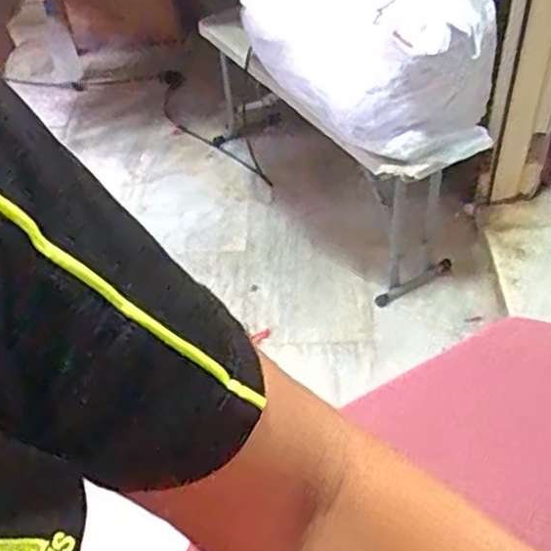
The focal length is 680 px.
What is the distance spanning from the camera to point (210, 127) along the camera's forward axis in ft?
6.74

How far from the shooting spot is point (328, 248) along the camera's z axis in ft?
5.38

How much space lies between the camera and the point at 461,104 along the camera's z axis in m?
1.22

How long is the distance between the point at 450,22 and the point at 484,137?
0.871 ft

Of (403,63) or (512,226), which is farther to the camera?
(512,226)

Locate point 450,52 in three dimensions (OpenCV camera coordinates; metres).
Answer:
(0.293, -0.374, 1.104)

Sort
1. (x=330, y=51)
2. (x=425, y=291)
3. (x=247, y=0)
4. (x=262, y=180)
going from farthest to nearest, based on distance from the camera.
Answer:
(x=262, y=180), (x=425, y=291), (x=247, y=0), (x=330, y=51)

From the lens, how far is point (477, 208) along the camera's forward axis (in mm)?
1590

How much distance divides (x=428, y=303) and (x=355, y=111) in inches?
19.64

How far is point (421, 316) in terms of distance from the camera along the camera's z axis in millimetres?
1530

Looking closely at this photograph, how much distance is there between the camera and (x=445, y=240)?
5.538 feet

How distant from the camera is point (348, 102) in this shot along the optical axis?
4.035ft

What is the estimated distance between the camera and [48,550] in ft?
0.67

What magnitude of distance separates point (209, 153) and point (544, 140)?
87.9 centimetres

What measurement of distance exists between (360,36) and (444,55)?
17.2 cm

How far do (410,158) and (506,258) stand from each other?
0.43 metres

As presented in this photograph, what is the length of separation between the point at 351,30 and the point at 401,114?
7.19 inches

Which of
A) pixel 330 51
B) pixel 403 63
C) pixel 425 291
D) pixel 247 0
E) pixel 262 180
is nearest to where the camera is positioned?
pixel 403 63

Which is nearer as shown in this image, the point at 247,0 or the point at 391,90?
the point at 391,90

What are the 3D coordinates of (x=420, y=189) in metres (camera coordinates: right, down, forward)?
(0.361, -0.215, 1.664)

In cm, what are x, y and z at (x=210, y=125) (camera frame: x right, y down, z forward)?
(-19.7, -45.6, 205.1)

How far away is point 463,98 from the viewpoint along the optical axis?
3.987 feet

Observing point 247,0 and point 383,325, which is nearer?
point 247,0
